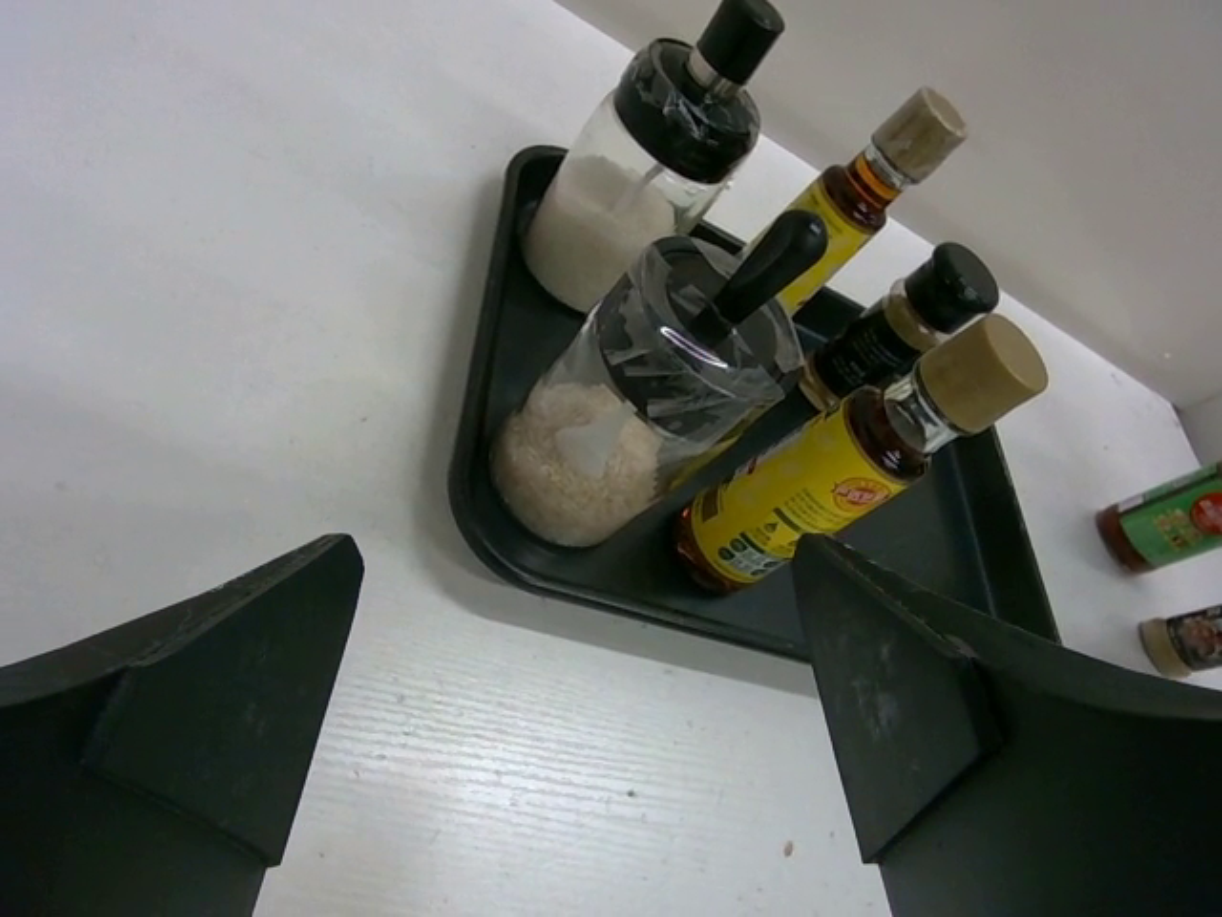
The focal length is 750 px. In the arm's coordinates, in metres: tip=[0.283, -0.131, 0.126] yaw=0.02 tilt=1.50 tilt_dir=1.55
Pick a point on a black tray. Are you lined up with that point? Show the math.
Black tray: at (951, 533)
Where the gripper would land if lowered vertically: (390, 703)
Gap right in the image ≈ 0.310 m
Gap up in the image ≈ 0.144 m
Image right, in the arm's axes = (cos(yaw), sin(yaw)) = (cos(0.02), sin(0.02)) = (1.000, 0.020)
Image up, in the arm's axes = (-sin(yaw), cos(yaw)) = (-0.020, 1.000)
Move = gap right * image right + gap up * image up = 0.310 * (1.000, 0.020) + 0.144 * (-0.020, 1.000) = (0.307, 0.150) m
Goal = tip + move = (0.283, -0.131) + (0.307, 0.150) = (0.590, 0.019) m
Length of the move = sqrt(0.307^2 + 0.150^2) = 0.342 m
Lined up (within 0.02 m)? 0.342 >= 0.02, so no
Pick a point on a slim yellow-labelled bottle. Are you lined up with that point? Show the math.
Slim yellow-labelled bottle: at (854, 457)
Where the gripper would land if lowered vertically: (390, 703)
Gap right in the image ≈ 0.111 m
Gap up in the image ≈ 0.071 m
Image right, in the arm's axes = (cos(yaw), sin(yaw)) = (cos(0.02), sin(0.02)) = (1.000, 0.020)
Image up, in the arm's axes = (-sin(yaw), cos(yaw)) = (-0.020, 1.000)
Move = gap right * image right + gap up * image up = 0.111 * (1.000, 0.020) + 0.071 * (-0.020, 1.000) = (0.110, 0.073) m
Goal = tip + move = (0.283, -0.131) + (0.110, 0.073) = (0.393, -0.058) m
Length of the move = sqrt(0.110^2 + 0.073^2) = 0.132 m
Lined up (within 0.02 m)? 0.132 >= 0.02, so no
